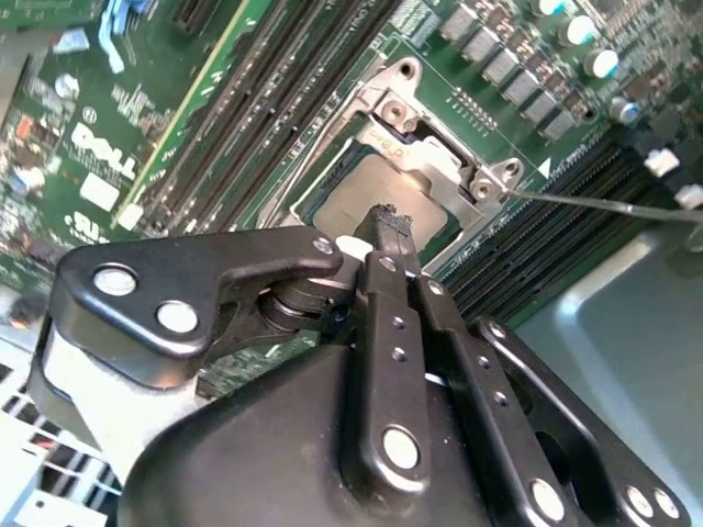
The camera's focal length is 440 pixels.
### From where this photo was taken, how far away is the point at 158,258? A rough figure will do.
8 centimeters.

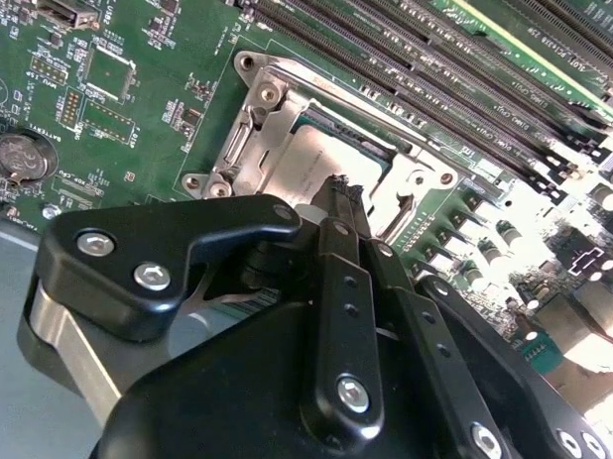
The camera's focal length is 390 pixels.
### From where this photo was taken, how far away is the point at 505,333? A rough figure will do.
21 centimeters.

